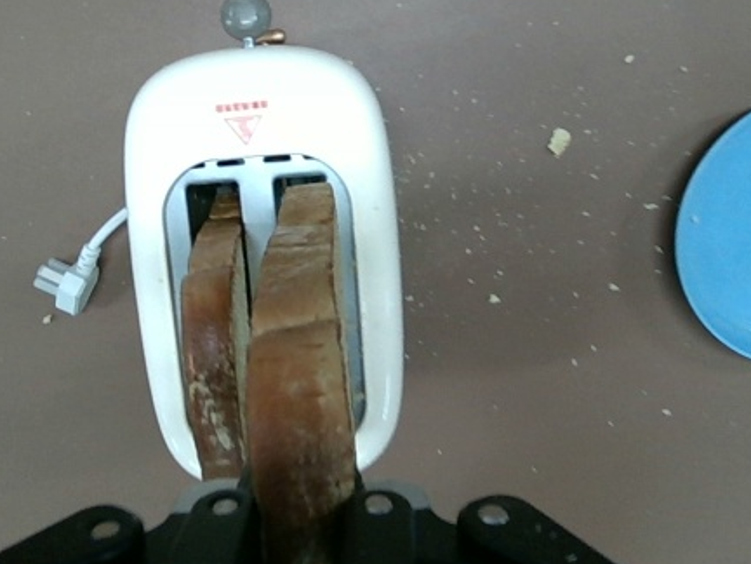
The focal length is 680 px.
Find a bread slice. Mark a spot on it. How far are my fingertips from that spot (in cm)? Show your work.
Where the fingertips would meet: pixel (303, 452), depth ≈ 16.4 cm
Bread slice: pixel (299, 411), depth ≈ 10.5 cm
Ahead = object depth − fingertip depth = 10.5 − 16.4 = -5.9 cm
Right of the fingertips ≈ 0.3 cm
Down from the fingertips ≈ -2.9 cm
Straight-line distance = √(ahead² + right² + down²) = √((-5.9)² + 0.3² + (-2.9)²) = 6.6 cm
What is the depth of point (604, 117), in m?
0.479
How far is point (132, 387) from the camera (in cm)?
49.8
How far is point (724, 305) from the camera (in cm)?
49.2
